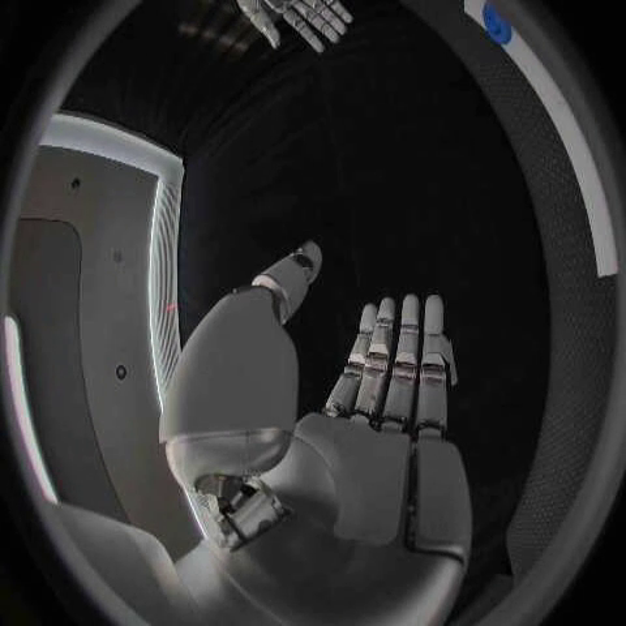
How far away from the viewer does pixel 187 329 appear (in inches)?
42.41

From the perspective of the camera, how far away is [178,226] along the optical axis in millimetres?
1185
